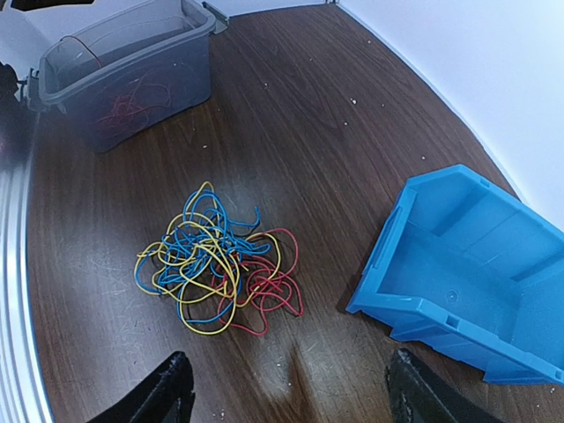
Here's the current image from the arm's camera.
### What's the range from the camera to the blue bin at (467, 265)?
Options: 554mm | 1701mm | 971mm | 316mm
316mm

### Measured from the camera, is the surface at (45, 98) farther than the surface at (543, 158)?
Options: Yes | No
No

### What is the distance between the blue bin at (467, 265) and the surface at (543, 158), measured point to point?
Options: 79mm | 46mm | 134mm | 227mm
227mm

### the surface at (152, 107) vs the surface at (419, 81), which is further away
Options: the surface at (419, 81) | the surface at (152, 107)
the surface at (419, 81)

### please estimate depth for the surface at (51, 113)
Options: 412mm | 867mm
412mm

